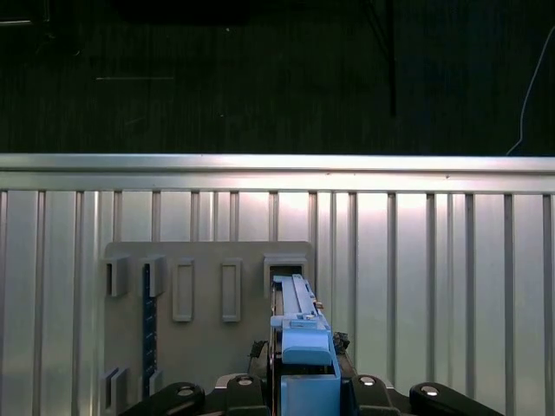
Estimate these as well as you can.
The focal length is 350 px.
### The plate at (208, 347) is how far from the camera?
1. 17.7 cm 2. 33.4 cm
2

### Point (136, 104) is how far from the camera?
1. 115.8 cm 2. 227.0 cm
1

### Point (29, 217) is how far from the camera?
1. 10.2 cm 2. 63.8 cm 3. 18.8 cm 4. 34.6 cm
4

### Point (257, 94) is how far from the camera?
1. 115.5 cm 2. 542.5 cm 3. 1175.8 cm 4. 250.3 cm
1

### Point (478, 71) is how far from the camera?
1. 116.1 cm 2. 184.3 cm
1

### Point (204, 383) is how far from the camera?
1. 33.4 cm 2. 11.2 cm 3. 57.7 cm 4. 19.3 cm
1

